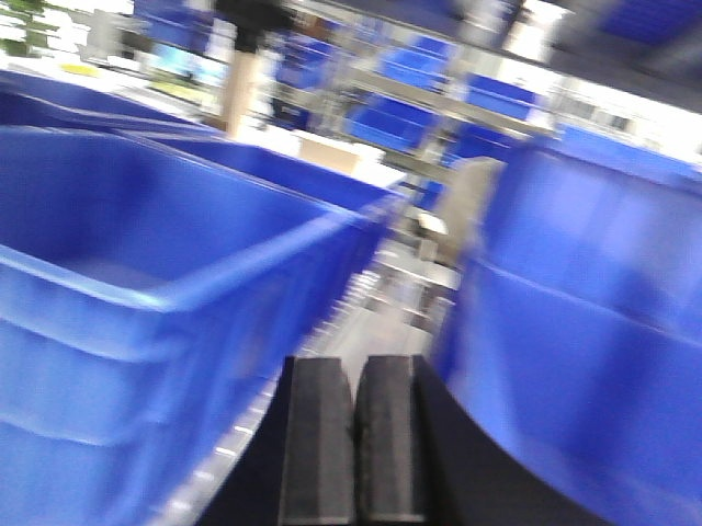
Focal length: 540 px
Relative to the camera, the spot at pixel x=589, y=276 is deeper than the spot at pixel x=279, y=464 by 0.497m.
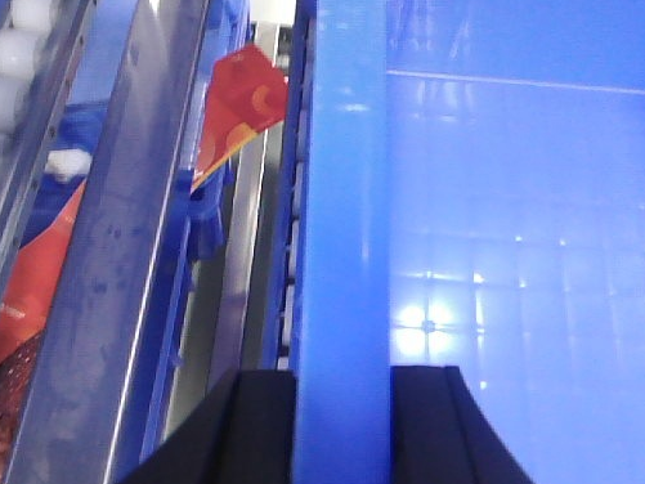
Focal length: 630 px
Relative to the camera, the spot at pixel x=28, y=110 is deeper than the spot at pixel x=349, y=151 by 0.229m.
